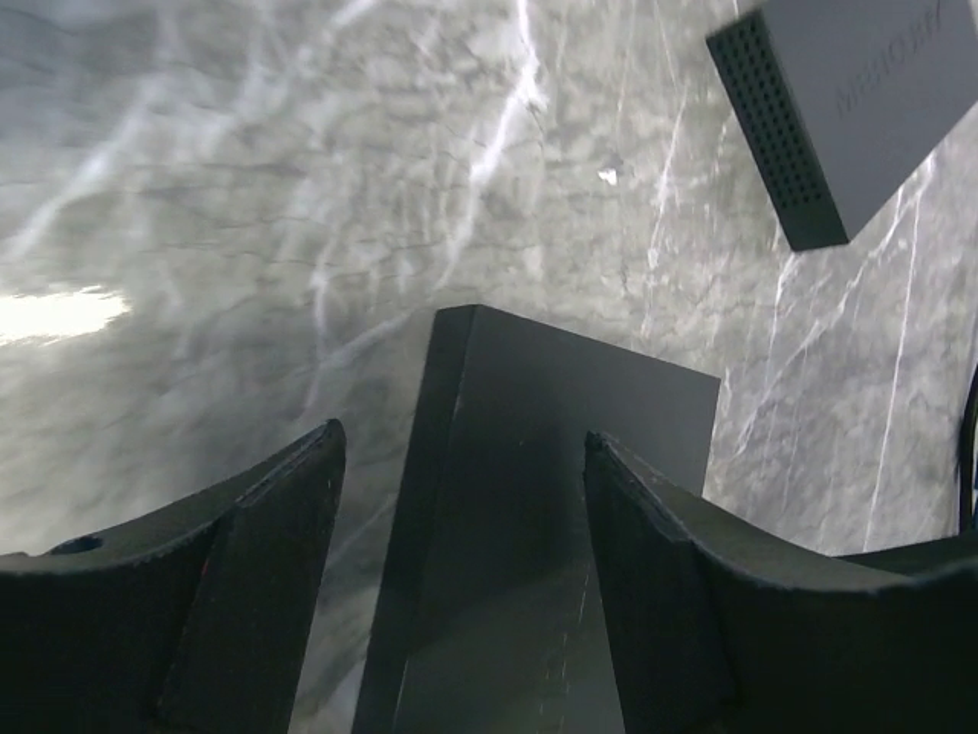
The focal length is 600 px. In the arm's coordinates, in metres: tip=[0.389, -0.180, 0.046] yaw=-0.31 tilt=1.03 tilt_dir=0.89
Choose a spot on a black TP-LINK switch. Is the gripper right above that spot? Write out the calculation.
Black TP-LINK switch: at (847, 90)
Spot straight below the gripper: (451, 440)
Gap right in the image ≈ 0.175 m
Gap up in the image ≈ 0.137 m
Image right, in the arm's axes = (cos(yaw), sin(yaw)) = (cos(-0.31), sin(-0.31)) = (0.952, -0.305)
Image up, in the arm's axes = (-sin(yaw), cos(yaw)) = (0.305, 0.952)
Move = gap right × image right + gap up × image up = 0.175 × (0.952, -0.305) + 0.137 × (0.305, 0.952) = (0.208, 0.077) m
Target = tip + move = (0.389, -0.180) + (0.208, 0.077) = (0.597, -0.103) m
Distance to move = √(0.208² + 0.077²) = 0.222 m
Lined up (within 0.02 m)? 0.222 ≥ 0.02, so no
